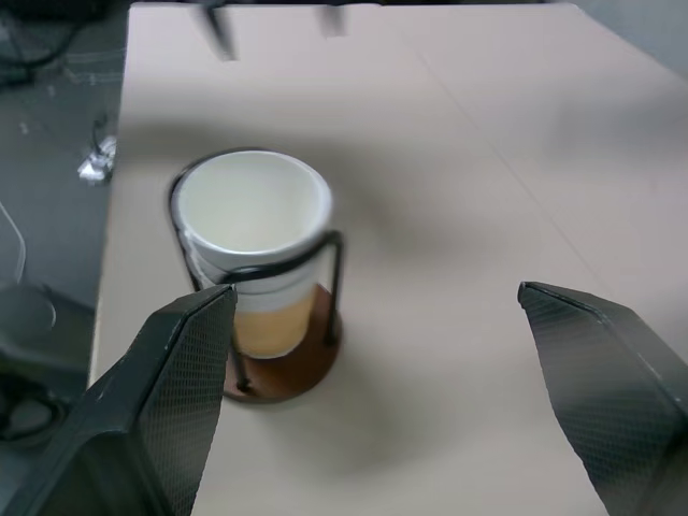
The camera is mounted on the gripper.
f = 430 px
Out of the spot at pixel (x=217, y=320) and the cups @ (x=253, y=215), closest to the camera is the spot at pixel (x=217, y=320).
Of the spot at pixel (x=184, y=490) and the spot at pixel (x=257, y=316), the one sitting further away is the spot at pixel (x=257, y=316).
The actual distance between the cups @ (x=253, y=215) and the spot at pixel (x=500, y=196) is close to 28.0 cm.
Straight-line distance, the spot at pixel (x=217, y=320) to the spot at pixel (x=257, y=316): 13.5 cm.
